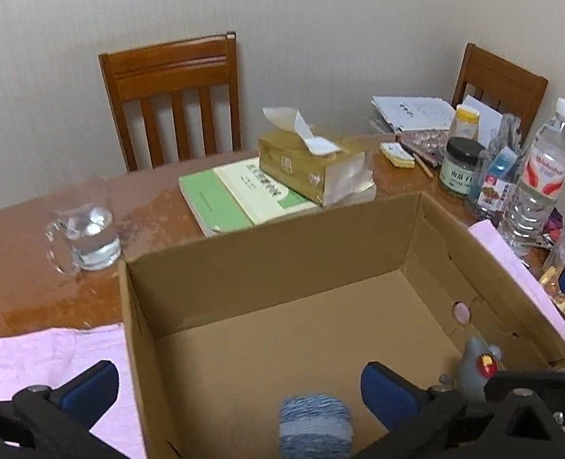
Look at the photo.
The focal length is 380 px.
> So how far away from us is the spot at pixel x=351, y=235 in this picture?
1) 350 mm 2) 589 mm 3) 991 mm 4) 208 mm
1
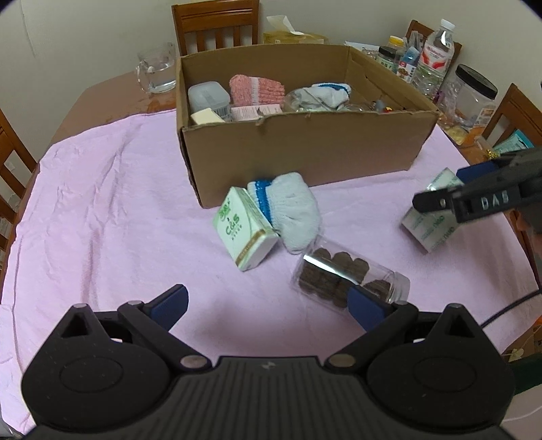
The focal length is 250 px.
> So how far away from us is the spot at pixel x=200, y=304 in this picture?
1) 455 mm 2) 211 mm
2
